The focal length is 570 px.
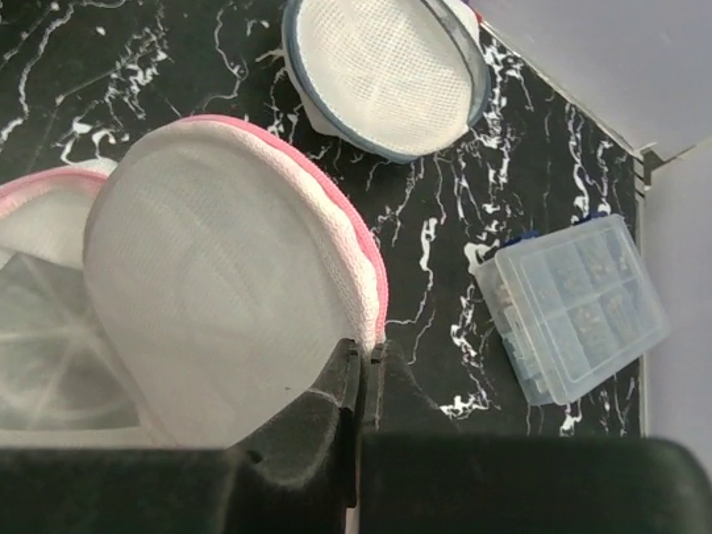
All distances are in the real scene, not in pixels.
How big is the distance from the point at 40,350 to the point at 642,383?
1.806 feet

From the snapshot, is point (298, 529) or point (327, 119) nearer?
point (298, 529)

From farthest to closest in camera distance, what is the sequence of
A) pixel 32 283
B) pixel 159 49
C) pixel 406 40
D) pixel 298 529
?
1. pixel 406 40
2. pixel 159 49
3. pixel 32 283
4. pixel 298 529

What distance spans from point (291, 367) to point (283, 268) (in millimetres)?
30

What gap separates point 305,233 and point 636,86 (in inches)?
26.19

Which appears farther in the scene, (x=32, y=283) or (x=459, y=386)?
(x=459, y=386)

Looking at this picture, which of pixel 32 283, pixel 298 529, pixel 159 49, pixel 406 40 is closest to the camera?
pixel 298 529

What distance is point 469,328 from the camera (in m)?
0.461

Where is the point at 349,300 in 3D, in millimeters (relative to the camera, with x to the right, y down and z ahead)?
(-1, 9, 150)

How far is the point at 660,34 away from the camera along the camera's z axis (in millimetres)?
613

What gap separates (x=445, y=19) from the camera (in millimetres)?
475

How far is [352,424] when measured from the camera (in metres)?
0.089

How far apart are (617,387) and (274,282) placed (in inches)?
19.04

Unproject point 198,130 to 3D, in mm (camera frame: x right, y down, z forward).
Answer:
(-45, -39, 167)

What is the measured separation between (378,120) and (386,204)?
65mm

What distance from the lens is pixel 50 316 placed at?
0.268 metres

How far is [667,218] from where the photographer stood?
0.707 metres

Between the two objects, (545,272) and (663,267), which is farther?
(663,267)

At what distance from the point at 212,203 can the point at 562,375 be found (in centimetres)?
36.0

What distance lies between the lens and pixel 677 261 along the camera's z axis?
2.184 ft

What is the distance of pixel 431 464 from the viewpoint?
3.2 cm

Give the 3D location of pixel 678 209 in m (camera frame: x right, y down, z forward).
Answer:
(0.413, -0.074, 0.701)

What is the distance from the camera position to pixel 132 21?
1.283 ft
